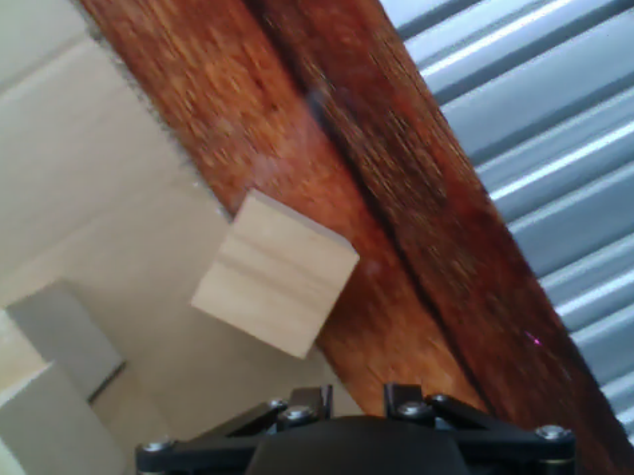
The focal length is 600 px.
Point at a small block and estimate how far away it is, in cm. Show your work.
Pixel: (272, 285)
Edges: (221, 246), (332, 305)
Apparent size = √((332 − 221)² + (305 − 246)²) = 126 px
Actual size ≈ 5.9 cm
Distance from the camera = focal length × actual size / apparent size = 600 × 5.9 / 126 = 28.1 cm
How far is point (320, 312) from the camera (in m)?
0.29
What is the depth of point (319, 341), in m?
0.35
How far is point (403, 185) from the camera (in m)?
0.34
